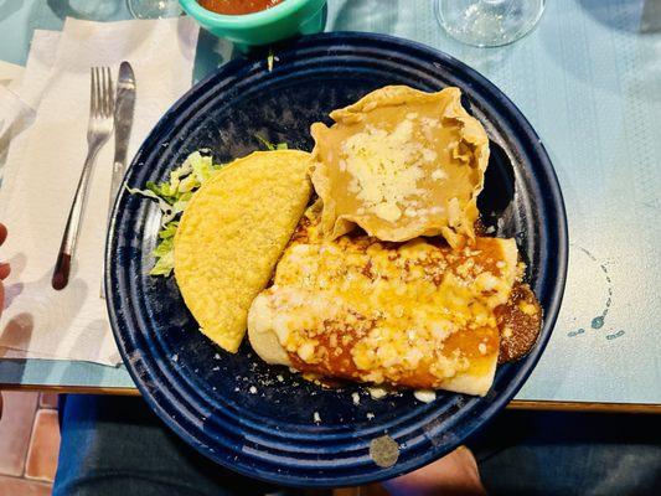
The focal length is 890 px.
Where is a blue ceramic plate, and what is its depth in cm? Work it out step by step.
Pixel: (258, 391)
Edges: (221, 461), (425, 48)
Size in the image = √((425 − 221)² + (461 − 48)²) = 461 px
True size ≈ 30.3 cm
Distance from the camera = focal length × true size ÷ size in the image = 890 × 30.3 ÷ 461 = 58.5 cm
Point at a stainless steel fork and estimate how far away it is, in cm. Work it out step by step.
Pixel: (93, 144)
Edges: (58, 288), (108, 67)
Size in the image = √((108 − 58)² + (288 − 67)²) = 227 px
True size ≈ 16.7 cm
Distance from the camera = focal length × true size ÷ size in the image = 890 × 16.7 ÷ 227 = 65.5 cm
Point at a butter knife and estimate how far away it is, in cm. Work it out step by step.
Pixel: (120, 135)
Edges: (103, 296), (128, 63)
Size in the image = √((128 − 103)² + (296 − 63)²) = 234 px
True size ≈ 17.3 cm
Distance from the camera = focal length × true size ÷ size in the image = 890 × 17.3 ÷ 234 = 65.8 cm
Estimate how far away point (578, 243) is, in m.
0.602
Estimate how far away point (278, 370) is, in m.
0.598
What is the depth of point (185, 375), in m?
0.587
